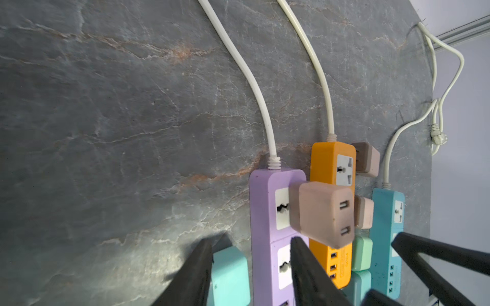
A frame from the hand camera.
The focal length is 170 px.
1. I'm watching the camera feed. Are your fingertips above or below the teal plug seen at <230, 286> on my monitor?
above
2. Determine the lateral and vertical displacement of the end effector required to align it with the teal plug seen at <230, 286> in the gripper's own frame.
1.3 cm to the left and 6.0 cm down
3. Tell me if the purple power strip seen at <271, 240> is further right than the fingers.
yes
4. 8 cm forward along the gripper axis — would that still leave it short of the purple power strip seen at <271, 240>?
no
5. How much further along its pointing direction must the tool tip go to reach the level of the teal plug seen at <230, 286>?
about 1.4 cm
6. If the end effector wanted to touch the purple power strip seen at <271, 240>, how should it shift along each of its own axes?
2.1 cm to the right, 4.5 cm down and 3.9 cm forward
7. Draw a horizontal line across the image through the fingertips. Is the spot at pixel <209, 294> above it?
no
